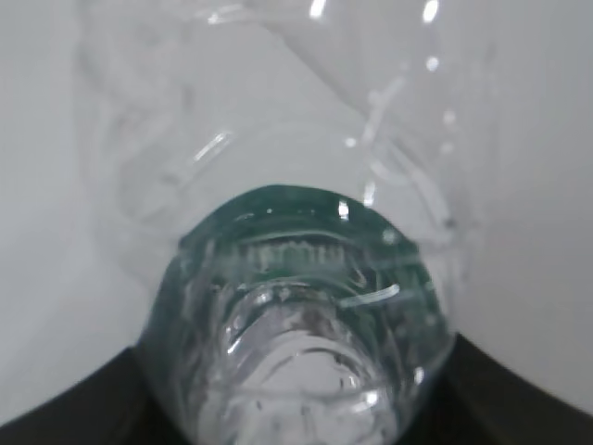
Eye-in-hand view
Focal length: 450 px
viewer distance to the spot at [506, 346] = 0.274 m.
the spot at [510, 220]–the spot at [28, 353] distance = 0.292 m.
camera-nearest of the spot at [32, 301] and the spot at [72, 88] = The spot at [32, 301].
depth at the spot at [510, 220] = 0.293 m.
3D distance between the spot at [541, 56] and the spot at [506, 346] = 0.196 m.
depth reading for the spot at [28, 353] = 0.244 m.
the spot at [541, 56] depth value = 0.315 m.
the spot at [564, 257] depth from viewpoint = 0.280 m.
